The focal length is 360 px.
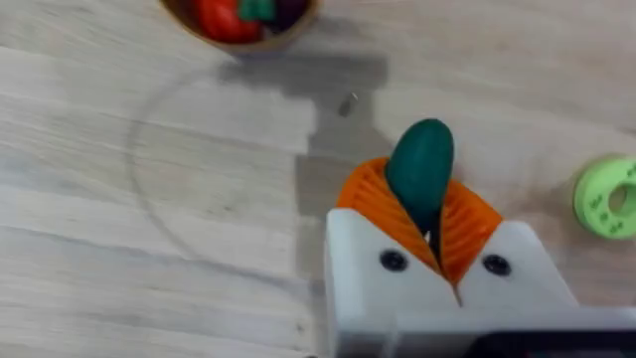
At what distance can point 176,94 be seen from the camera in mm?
380

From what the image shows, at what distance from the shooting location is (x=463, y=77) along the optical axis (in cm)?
39.4

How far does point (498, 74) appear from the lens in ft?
1.297

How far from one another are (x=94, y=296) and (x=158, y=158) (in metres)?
0.165

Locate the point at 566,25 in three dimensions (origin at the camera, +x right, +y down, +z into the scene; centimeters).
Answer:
(27.5, -17.2, 39.5)

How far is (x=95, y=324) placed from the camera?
0.394 meters

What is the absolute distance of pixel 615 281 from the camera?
0.422 meters

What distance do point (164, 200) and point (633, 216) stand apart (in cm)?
50.9

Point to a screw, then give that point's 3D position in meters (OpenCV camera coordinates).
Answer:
(347, 104), at (0.035, -0.084, 0.389)

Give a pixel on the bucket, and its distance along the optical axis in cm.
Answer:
(288, 28), 32.0 cm

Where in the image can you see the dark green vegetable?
[420, 163]

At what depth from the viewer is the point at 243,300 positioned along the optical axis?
401mm

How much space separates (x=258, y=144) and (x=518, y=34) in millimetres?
305

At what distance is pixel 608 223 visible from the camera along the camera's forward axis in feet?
1.294

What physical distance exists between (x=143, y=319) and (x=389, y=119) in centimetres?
34.6

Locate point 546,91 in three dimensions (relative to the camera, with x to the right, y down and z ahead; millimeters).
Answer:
(255, -100, 400)

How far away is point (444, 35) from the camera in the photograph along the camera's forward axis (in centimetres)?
38.8
